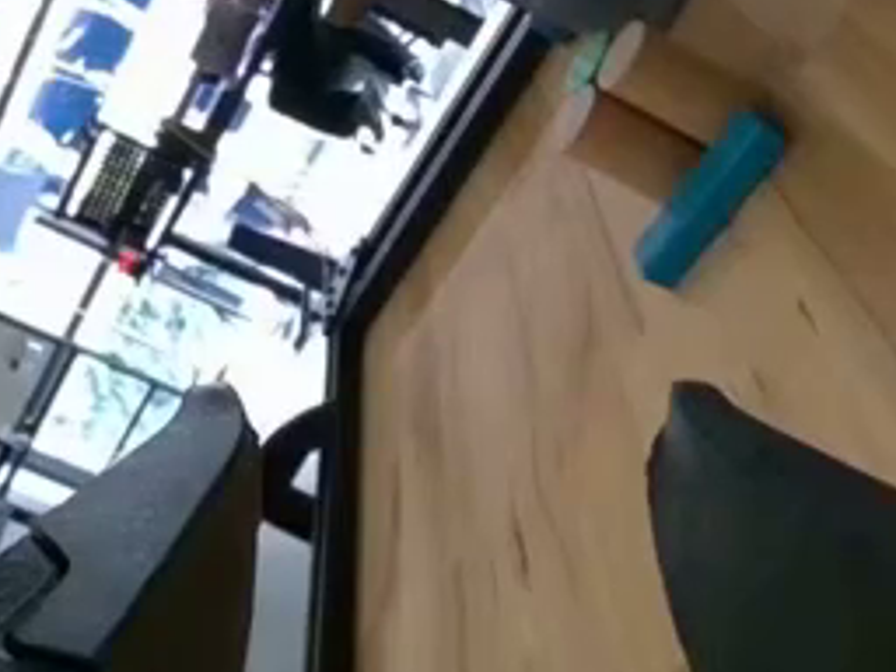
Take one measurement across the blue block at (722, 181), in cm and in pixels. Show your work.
Physical size ≈ 7.2 cm
Edge pixels: (645, 278), (770, 123)
Apparent size = √((770 − 645)² + (278 − 123)²) = 199 px
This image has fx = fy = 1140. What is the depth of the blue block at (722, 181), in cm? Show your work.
Distance = focal length × physical size ÷ apparent size = 1140 × 7.2 ÷ 199 = 41.2 cm
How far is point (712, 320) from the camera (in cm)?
37.6
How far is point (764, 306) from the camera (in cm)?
35.2
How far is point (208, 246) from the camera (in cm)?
379.8
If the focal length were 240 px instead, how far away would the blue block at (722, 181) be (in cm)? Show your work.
Distance = focal length × physical size ÷ apparent size = 240 × 7.2 ÷ 199 = 8.7 cm
